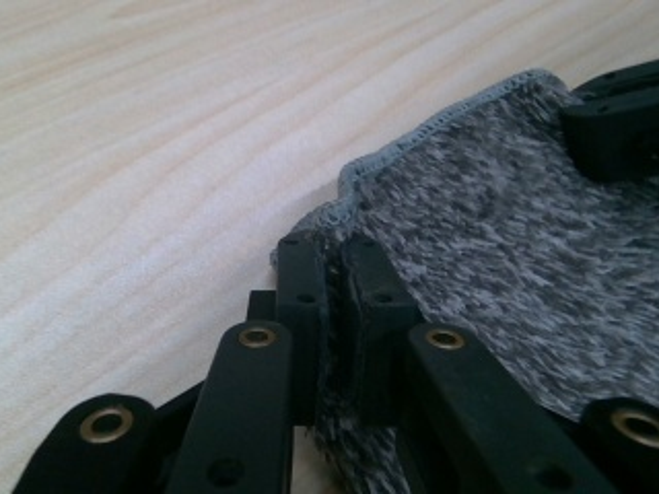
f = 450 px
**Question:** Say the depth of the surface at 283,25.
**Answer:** 16.2 cm

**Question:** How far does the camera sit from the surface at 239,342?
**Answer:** 6.8 cm

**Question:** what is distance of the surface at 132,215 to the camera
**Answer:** 12.0 cm

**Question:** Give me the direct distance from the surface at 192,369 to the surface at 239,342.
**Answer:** 4.5 cm

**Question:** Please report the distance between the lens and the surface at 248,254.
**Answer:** 12.1 cm

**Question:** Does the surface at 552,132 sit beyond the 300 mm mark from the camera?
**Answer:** no

